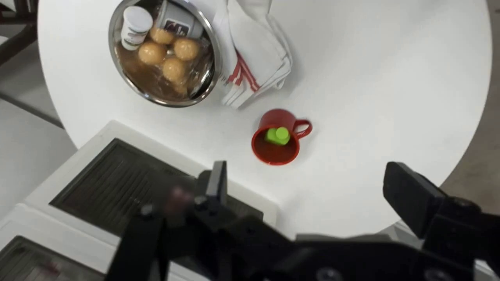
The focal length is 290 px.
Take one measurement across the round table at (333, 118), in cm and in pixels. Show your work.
Physical size ≈ 91.4 cm
Edges: (61, 118), (480, 118)
Apparent size = 480 − 61 = 419 px
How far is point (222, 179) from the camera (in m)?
0.136
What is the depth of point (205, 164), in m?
0.722
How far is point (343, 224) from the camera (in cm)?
76.1
